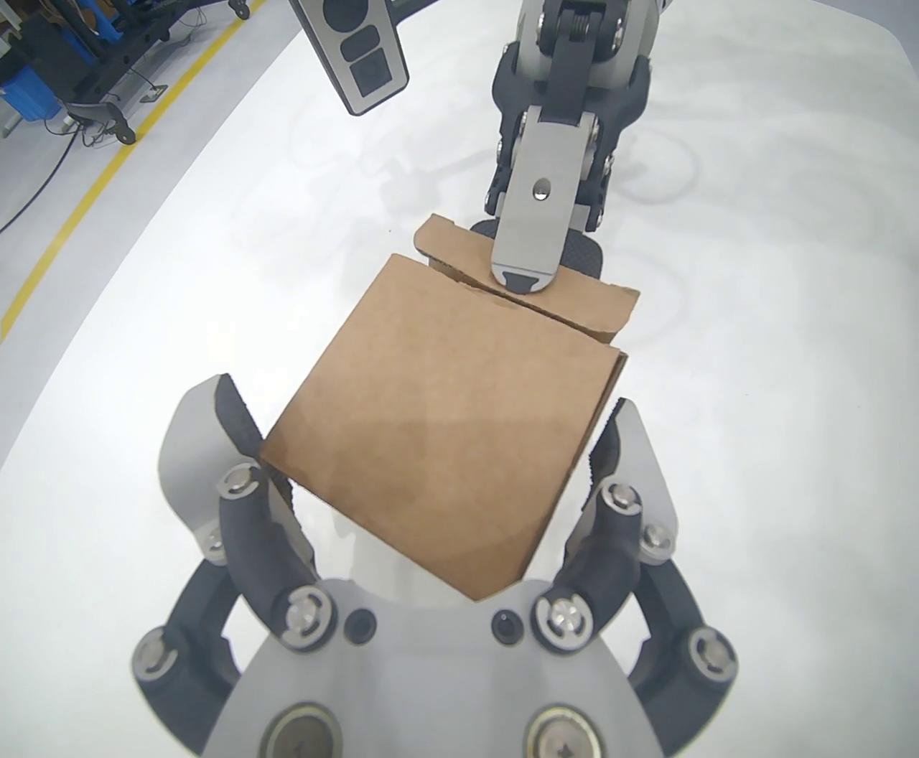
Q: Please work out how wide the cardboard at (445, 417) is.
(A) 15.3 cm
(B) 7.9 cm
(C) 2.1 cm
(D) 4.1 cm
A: B
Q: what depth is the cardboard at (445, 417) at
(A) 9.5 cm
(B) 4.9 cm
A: A
